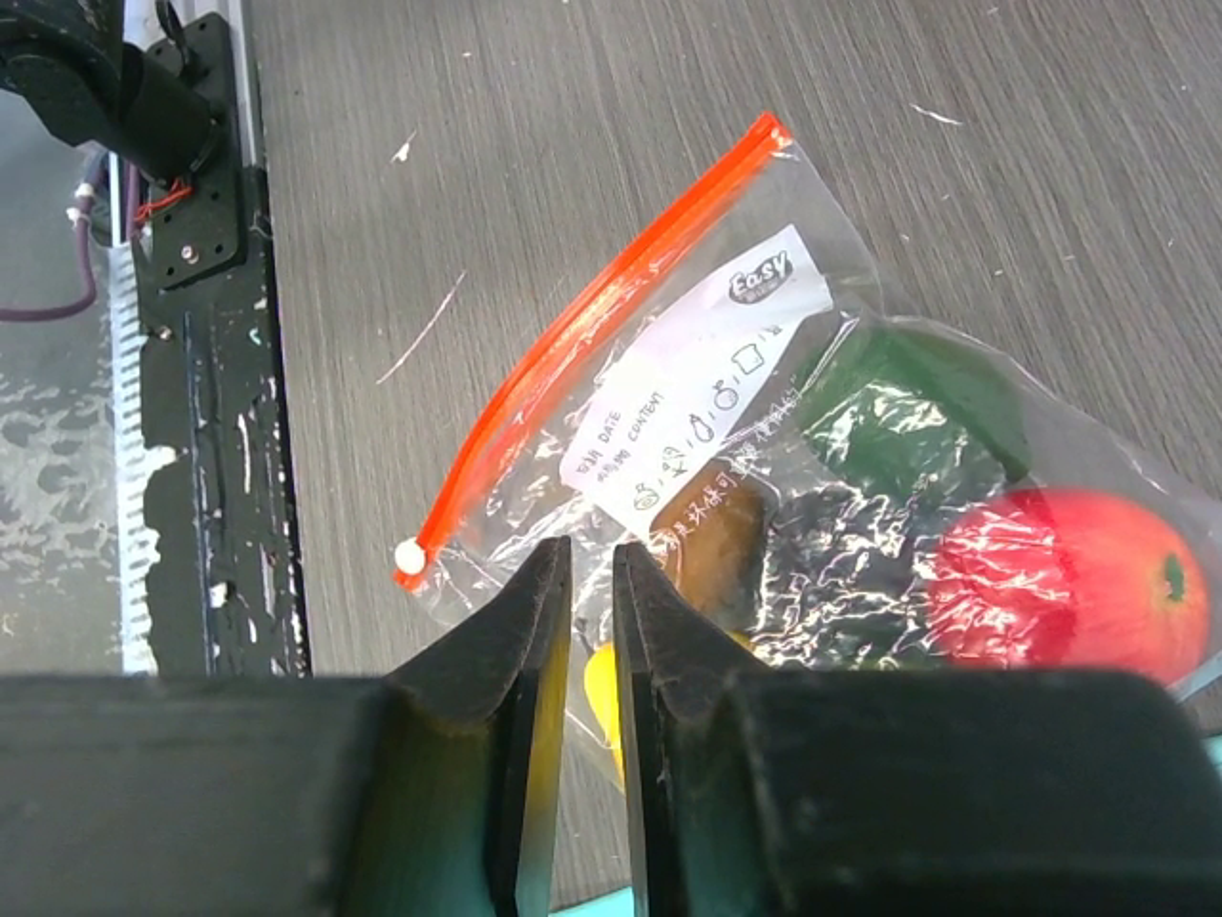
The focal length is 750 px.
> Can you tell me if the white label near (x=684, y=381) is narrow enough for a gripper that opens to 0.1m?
Yep.
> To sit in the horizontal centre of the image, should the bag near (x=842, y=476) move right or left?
left
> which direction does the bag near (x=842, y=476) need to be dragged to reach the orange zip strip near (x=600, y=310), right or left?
left
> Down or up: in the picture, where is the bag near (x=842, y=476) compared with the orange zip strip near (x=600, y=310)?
down
